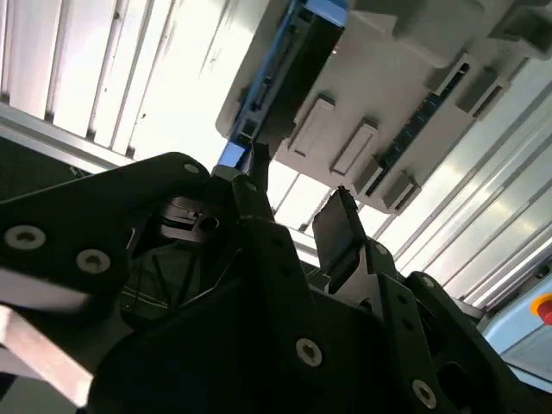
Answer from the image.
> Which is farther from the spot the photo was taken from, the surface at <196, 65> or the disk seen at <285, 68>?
The surface at <196, 65>.
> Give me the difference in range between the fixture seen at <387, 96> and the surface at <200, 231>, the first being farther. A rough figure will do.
0.19 metres.
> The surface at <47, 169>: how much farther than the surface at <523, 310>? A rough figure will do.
0.87 metres.
